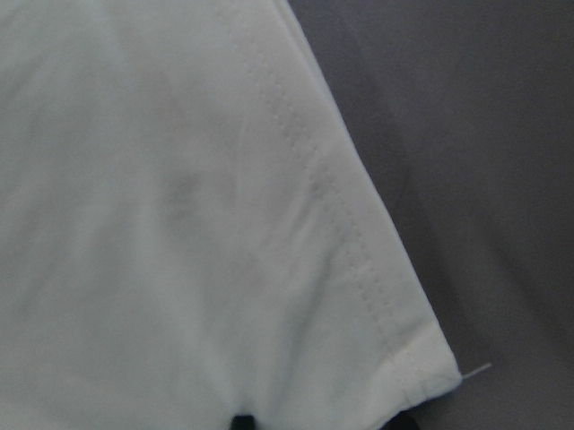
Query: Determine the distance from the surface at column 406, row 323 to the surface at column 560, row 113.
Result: roughly 90 millimeters
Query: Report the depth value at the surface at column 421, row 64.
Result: Roughly 143 millimeters from the viewpoint.
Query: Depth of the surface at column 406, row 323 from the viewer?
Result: Looks like 135 millimeters.
